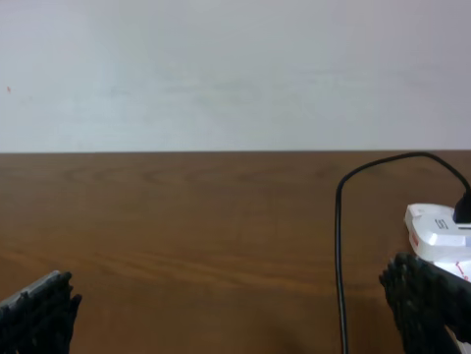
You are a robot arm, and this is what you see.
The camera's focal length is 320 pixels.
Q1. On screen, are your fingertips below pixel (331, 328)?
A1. no

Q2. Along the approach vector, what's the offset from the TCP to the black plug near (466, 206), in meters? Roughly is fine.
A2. 0.22m

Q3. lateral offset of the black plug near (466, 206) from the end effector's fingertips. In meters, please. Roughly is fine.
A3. right 0.26m

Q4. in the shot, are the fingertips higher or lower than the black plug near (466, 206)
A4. lower

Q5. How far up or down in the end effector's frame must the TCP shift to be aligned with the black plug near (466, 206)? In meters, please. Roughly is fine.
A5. down 0.10m

